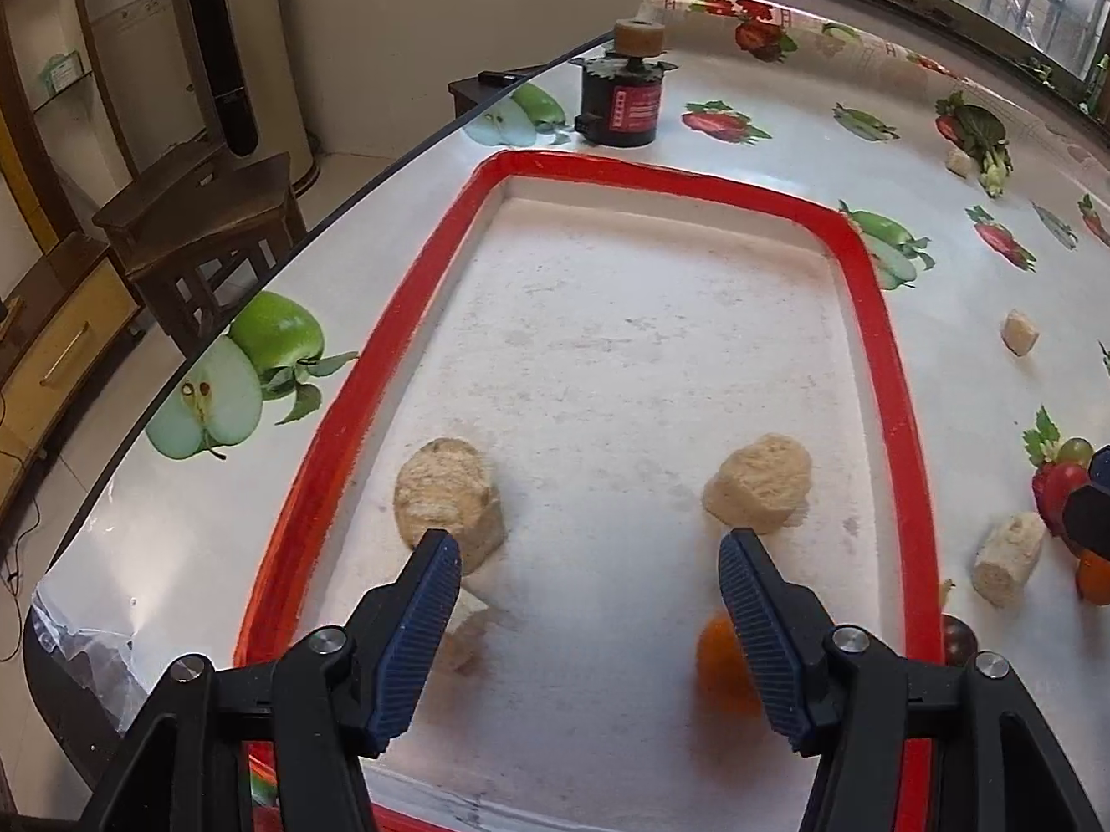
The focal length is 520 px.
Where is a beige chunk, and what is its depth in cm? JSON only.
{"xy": [444, 484], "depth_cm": 14.7}
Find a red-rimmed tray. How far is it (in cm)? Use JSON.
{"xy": [300, 541], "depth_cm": 13.9}
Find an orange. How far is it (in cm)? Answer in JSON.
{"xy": [723, 669], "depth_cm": 12.2}
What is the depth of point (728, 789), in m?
0.121
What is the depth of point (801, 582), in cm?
16.2
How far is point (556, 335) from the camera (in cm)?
21.9
